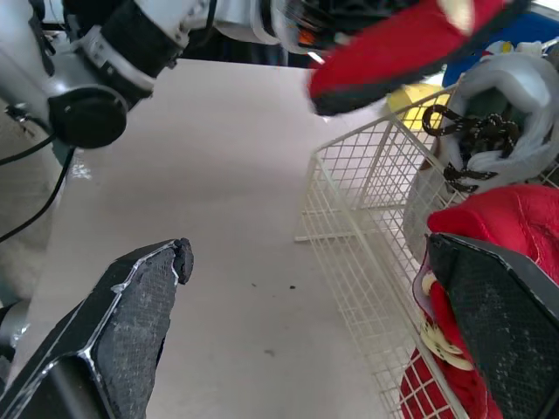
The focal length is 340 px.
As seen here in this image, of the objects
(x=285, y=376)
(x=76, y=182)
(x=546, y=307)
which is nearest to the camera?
(x=546, y=307)

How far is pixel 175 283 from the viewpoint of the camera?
0.313 feet

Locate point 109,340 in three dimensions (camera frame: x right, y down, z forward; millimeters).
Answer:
(-31, 23, 62)

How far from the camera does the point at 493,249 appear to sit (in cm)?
7.9

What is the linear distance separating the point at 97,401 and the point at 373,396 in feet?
0.789

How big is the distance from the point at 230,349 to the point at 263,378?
1.30 inches

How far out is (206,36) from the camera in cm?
28.8

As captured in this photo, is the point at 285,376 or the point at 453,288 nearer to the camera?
the point at 453,288

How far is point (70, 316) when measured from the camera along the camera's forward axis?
0.064m

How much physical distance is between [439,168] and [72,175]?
361mm

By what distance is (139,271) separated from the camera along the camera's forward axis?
76 millimetres

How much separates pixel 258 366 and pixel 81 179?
0.273 meters

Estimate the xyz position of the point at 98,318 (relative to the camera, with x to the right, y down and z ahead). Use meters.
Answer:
(-0.033, 0.019, 0.062)

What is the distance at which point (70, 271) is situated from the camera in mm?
288

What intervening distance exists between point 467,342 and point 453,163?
0.149 metres

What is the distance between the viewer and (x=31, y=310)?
0.850 feet

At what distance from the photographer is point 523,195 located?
0.120 m

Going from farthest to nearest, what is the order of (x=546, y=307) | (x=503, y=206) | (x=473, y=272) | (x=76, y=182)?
(x=76, y=182) > (x=503, y=206) > (x=473, y=272) > (x=546, y=307)

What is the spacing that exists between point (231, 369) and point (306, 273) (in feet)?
0.364

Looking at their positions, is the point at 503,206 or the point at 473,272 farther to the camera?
the point at 503,206

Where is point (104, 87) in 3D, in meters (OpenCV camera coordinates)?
(-0.145, -0.105, 0.284)

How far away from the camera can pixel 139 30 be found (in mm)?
268

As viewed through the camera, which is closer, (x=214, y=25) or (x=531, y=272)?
(x=531, y=272)
